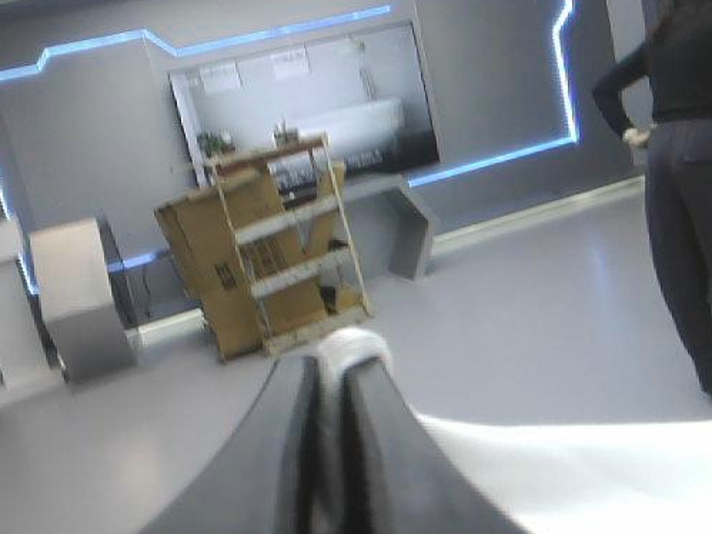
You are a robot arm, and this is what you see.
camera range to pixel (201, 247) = 4.23 m
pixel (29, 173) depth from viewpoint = 4.89 m
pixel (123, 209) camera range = 5.09 m
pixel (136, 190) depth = 5.12 m
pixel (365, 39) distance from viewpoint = 5.62 m
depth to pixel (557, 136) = 6.16 m
